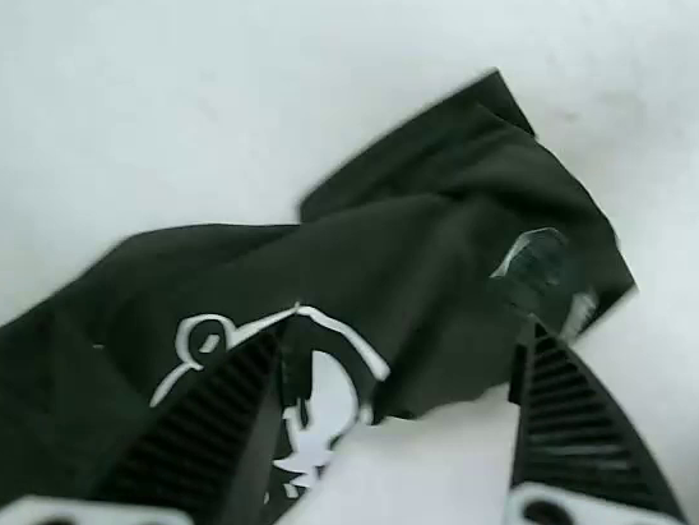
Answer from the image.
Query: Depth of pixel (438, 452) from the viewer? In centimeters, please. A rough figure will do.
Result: That's 29 centimeters.
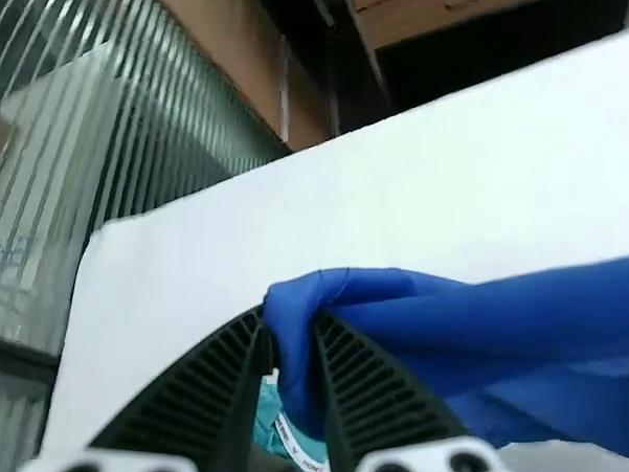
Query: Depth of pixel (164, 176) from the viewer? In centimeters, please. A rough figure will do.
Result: That's 78 centimeters.
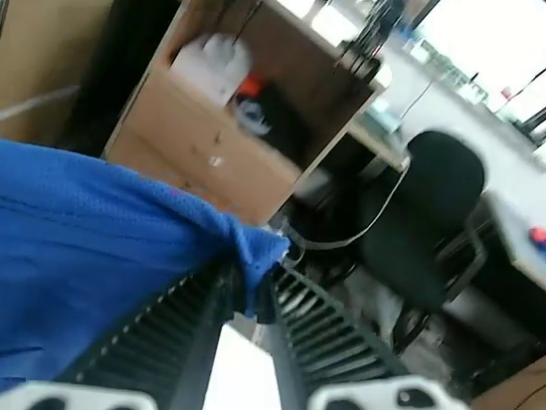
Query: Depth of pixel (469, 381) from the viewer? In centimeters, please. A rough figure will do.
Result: That's 228 centimeters.
